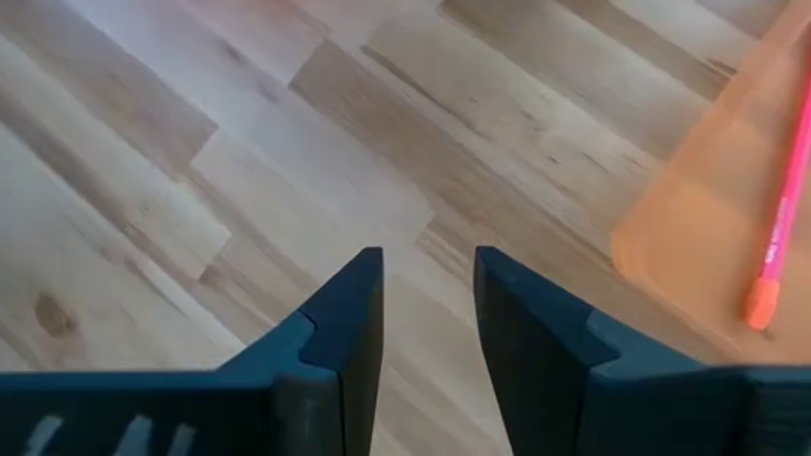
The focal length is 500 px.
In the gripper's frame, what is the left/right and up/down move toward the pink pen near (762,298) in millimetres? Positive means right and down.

[+178, +86]

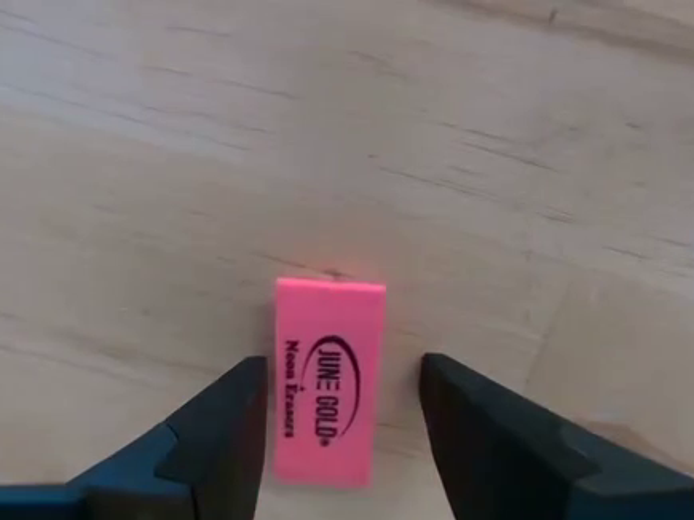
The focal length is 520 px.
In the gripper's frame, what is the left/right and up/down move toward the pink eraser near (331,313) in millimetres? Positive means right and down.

[-6, -19]

